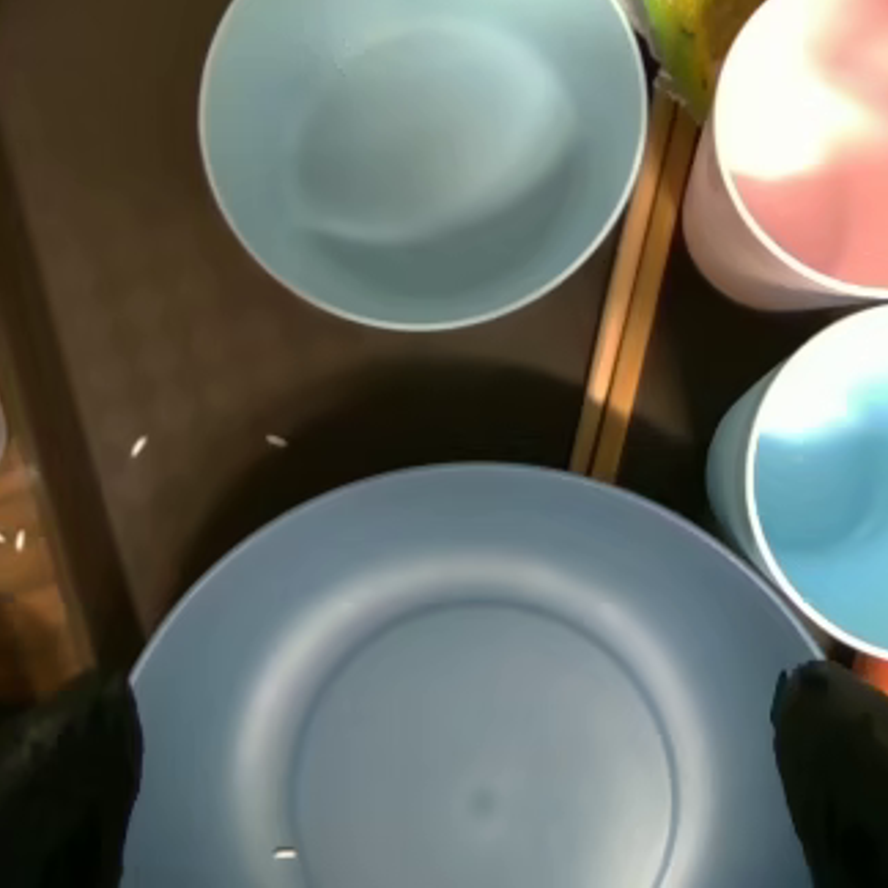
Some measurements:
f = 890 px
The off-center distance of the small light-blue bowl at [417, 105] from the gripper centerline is 0.5 inches to the left.
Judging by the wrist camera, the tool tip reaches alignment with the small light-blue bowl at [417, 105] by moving up.
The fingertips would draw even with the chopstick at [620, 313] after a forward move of 7.4 inches.
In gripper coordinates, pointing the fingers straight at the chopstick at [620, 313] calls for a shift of 2.0 inches to the right and 1.0 inches down.
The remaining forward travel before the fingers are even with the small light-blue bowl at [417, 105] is 8.8 inches.
